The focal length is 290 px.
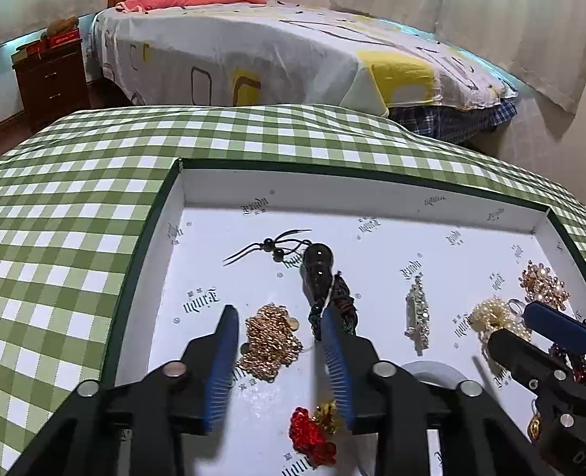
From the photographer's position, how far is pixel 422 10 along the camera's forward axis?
1172mm

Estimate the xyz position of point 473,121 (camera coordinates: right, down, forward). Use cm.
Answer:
(62.5, -40.0, 81.7)

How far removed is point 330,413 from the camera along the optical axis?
0.106 metres

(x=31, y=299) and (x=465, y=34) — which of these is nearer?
(x=31, y=299)

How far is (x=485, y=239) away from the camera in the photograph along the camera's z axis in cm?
20.5

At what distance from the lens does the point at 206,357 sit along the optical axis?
8.5cm

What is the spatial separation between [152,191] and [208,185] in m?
0.050

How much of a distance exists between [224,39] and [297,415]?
2.025ft

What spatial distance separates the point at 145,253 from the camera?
121 mm

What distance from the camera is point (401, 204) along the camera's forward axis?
197 mm

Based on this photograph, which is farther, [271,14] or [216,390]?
[271,14]

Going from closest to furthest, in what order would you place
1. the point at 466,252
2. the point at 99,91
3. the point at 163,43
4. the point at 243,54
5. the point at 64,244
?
1. the point at 64,244
2. the point at 466,252
3. the point at 243,54
4. the point at 163,43
5. the point at 99,91

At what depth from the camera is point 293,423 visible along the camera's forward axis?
0.101m

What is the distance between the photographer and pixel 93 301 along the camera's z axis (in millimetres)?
128

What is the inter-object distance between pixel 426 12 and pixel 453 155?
63.39 inches

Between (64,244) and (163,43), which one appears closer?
(64,244)

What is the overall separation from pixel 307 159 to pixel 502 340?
199mm

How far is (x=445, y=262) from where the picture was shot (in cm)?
18.2

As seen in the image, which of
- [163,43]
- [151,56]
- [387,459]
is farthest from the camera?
[151,56]

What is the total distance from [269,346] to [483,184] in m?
0.268

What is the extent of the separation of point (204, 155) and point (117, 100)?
176.2 cm

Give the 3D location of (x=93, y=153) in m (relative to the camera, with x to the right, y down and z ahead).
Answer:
(-0.181, -0.078, 0.215)

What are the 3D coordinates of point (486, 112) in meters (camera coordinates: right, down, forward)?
(0.761, -0.489, 0.883)
